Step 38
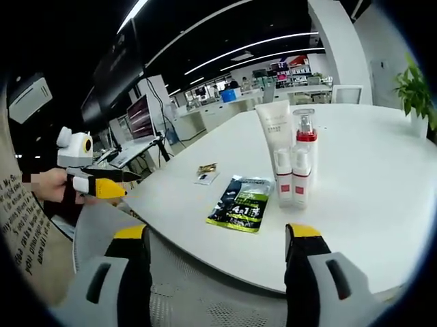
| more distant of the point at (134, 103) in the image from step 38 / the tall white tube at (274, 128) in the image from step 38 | point at (134, 103) in the image from step 38 |
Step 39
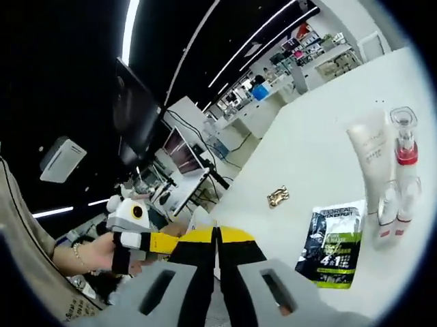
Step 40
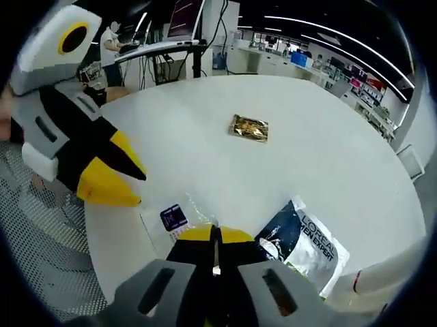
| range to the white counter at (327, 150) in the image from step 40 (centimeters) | 21.3 |
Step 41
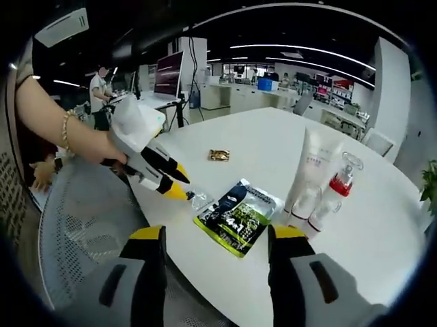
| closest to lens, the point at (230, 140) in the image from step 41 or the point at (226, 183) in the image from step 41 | point at (226, 183) in the image from step 41 |
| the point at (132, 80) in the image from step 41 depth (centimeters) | 109.1 |
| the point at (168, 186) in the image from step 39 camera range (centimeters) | 137.4 |
